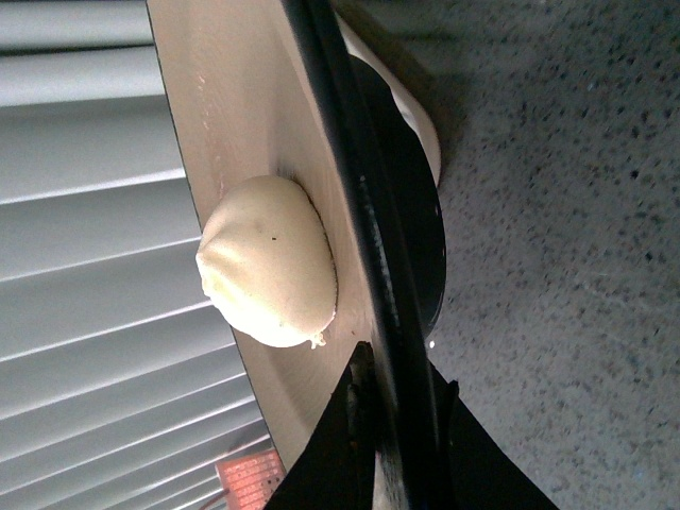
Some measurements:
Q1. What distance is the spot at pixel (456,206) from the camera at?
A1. Depth: 8.5 inches.

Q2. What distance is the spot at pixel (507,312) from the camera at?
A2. Depth: 7.7 inches.

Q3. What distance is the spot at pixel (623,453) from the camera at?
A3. Depth: 6.0 inches.

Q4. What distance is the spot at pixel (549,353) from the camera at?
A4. Depth: 6.9 inches.

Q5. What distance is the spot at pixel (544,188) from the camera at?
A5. Depth: 6.3 inches.

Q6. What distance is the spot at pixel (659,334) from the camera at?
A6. Depth: 5.2 inches.

